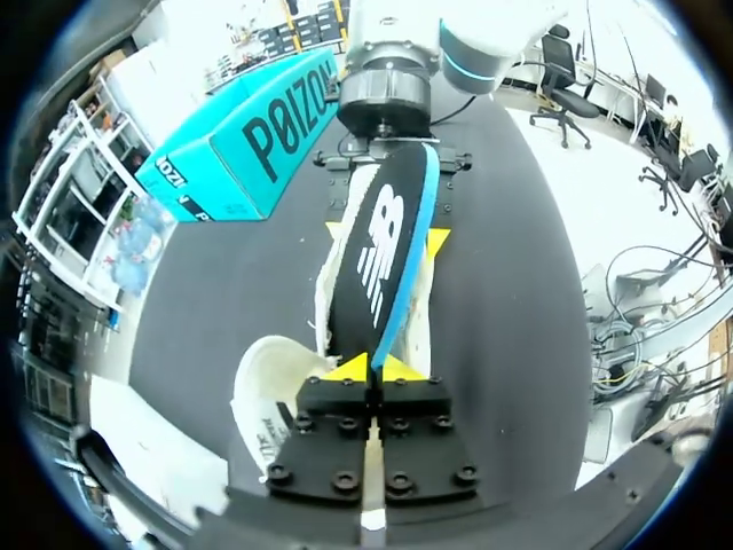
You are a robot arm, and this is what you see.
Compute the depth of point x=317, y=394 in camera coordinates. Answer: About 7.4 cm
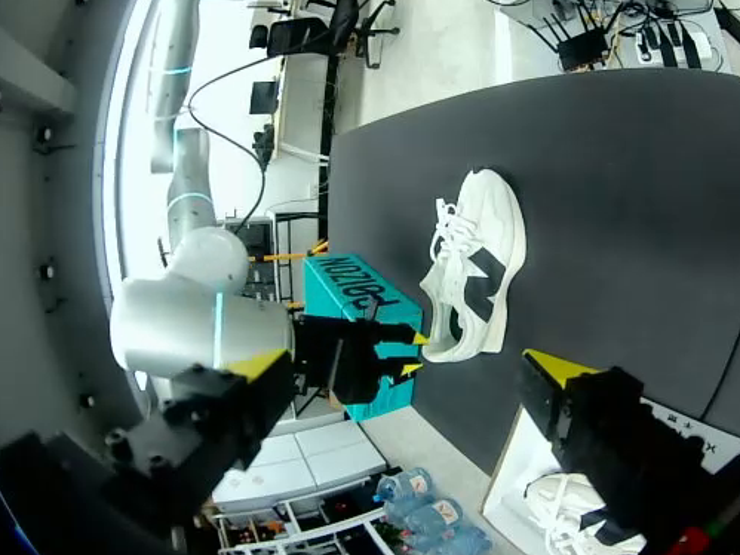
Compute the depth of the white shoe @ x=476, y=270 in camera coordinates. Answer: About 40.1 cm
